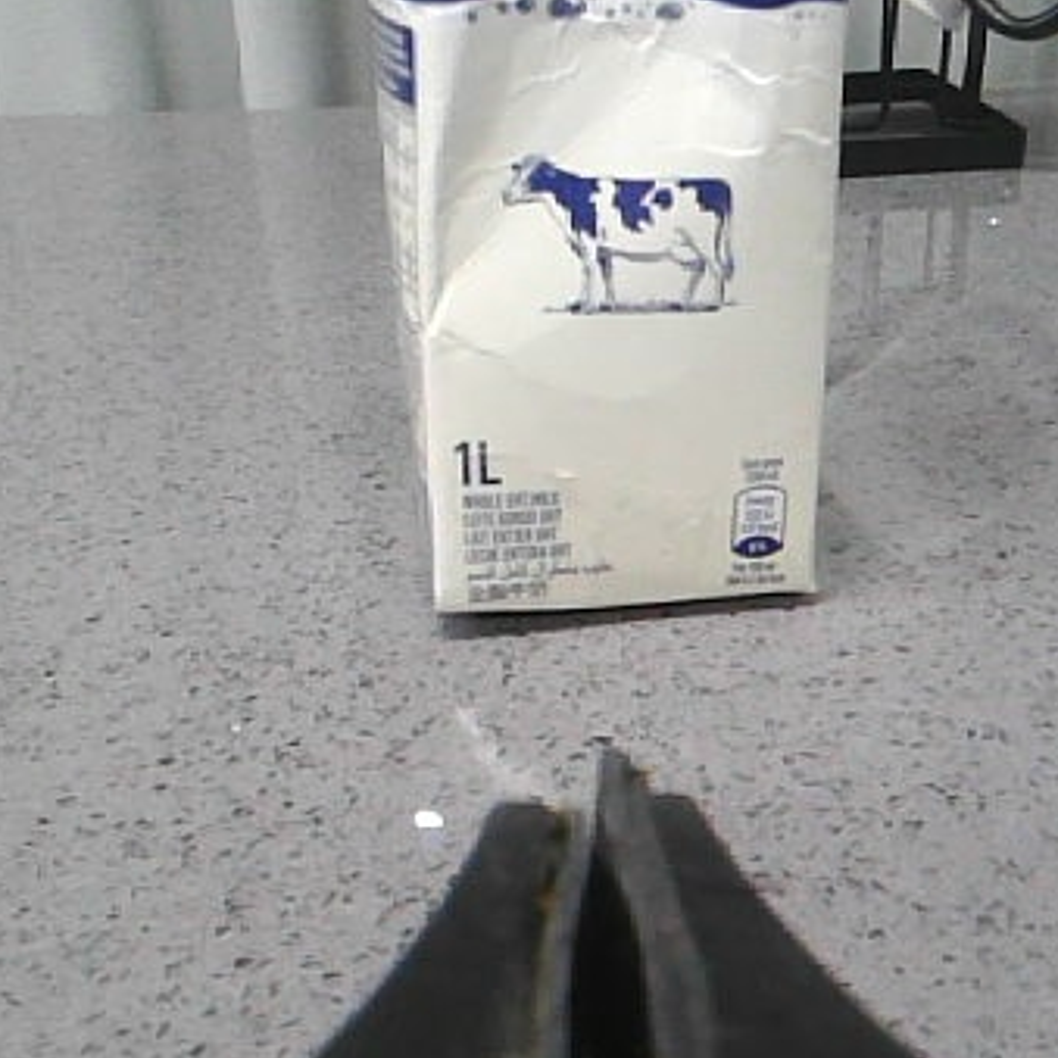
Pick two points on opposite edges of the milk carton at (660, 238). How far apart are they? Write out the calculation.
Physical size ≈ 7.4 cm
Edge pixels: (394, 238), (831, 238)
Apparent size = 831 - 394 = 437 px
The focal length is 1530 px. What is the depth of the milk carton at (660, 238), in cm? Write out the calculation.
Distance = focal length · physical size / apparent size = 1530 · 7.4 / 437 = 25.9 cm
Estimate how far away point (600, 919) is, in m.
0.108
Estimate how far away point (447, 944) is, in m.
0.093
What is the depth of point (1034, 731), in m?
0.255
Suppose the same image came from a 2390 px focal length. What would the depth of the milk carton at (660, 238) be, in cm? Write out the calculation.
Distance = focal length · physical size / apparent size = 2390 · 7.4 / 437 = 40.5 cm
